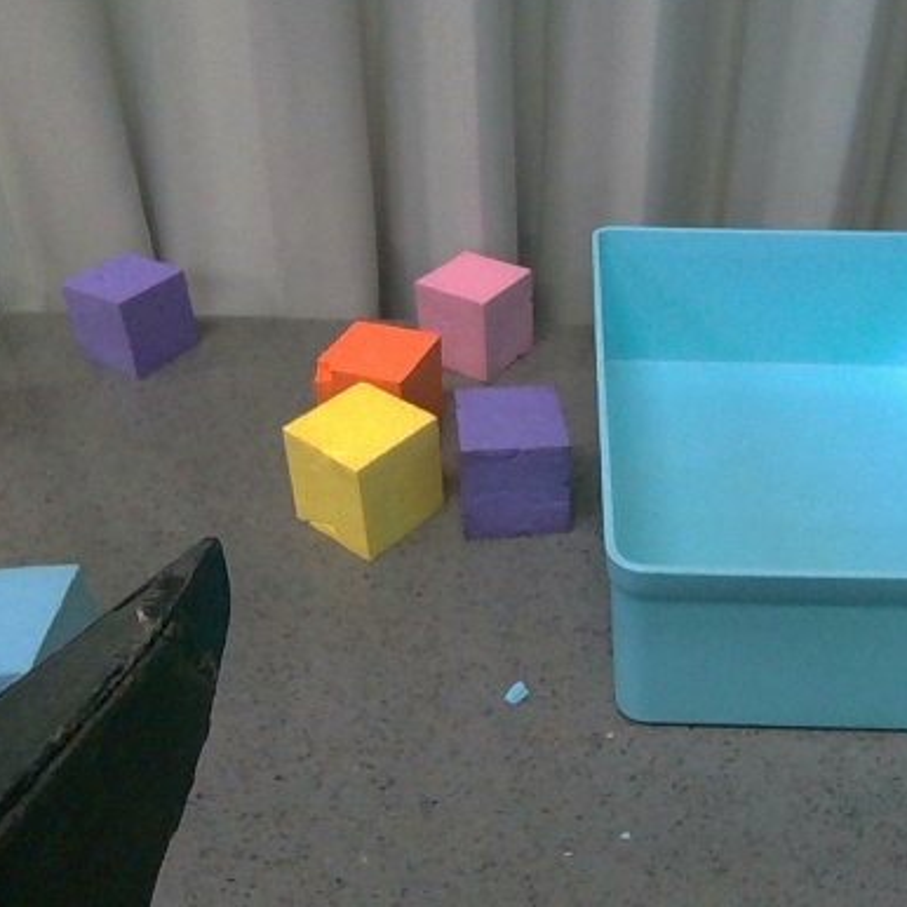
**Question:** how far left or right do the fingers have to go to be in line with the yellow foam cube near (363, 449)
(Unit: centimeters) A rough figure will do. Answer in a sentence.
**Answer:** The arm's lateral step to align the jaws with the yellow foam cube near (363, 449) is 9cm to the left.

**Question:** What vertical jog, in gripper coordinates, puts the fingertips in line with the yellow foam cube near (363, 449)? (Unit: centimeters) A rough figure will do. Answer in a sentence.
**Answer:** The gripper's vertical error to the yellow foam cube near (363, 449), expressed in its own frame, is 21cm down.

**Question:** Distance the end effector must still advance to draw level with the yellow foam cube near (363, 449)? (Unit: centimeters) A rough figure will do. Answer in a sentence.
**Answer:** In the pointing direction, the distance still to close between the jaws and the yellow foam cube near (363, 449) is 31cm.

